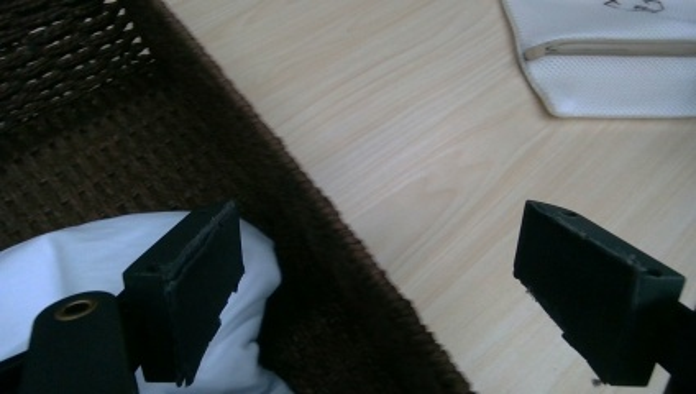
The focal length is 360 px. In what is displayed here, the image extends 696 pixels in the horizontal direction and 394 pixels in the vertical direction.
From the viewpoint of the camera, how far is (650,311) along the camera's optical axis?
0.210 feet

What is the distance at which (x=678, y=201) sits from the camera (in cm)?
27.5

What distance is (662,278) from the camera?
0.062 m

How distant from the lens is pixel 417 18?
351mm

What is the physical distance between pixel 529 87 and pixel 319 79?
0.189m

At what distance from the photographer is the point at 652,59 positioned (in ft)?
1.070

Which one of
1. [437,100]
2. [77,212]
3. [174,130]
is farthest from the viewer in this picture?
[437,100]

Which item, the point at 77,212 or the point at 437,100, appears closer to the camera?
the point at 77,212

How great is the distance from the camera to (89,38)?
254mm

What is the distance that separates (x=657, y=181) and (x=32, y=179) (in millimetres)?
475

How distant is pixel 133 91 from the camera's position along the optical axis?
29.0 cm

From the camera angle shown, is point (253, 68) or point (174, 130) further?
point (253, 68)

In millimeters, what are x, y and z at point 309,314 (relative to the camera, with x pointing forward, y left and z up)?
(227, 25, -75)

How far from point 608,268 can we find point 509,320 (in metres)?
0.185

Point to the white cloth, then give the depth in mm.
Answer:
[66,253], 178 mm

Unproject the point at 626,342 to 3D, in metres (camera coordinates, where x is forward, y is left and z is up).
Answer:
(0.066, -0.052, -0.027)

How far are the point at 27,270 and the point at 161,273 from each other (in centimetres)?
16.8

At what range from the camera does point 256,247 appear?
193mm
